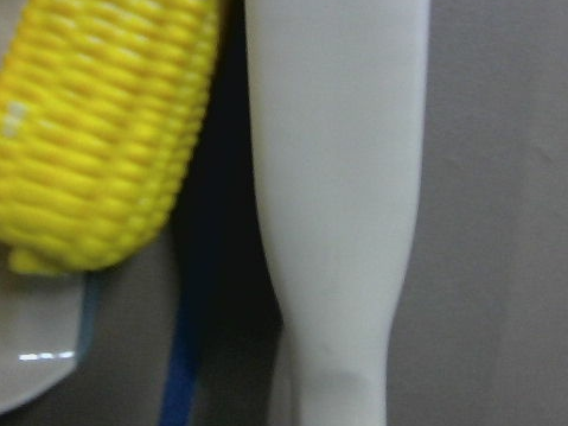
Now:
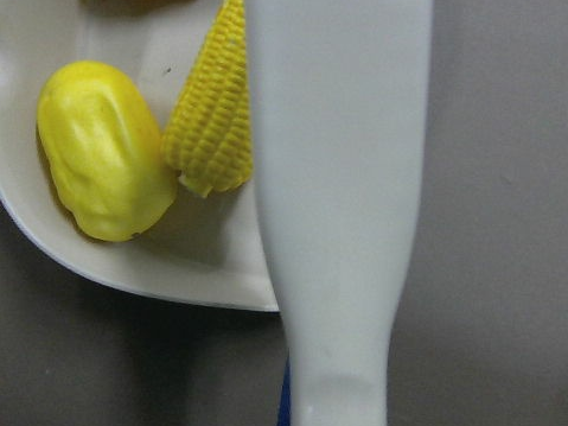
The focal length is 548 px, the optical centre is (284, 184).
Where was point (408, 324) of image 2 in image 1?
hidden
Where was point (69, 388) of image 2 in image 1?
out of view
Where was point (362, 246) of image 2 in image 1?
moved
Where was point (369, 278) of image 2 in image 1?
moved
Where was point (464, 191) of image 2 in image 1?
[472, 167]
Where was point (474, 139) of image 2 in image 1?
[497, 75]
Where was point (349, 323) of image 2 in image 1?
moved
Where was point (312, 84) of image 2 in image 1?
moved
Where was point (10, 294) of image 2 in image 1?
out of view
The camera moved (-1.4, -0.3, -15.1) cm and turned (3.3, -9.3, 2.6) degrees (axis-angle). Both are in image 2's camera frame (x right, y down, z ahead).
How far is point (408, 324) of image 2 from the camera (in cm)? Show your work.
Match in image 1: hidden, so can't triangulate
Depth ~ 33.0 cm
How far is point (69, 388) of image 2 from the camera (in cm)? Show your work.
Match in image 1: out of view, so can't triangulate
Depth ~ 33.9 cm
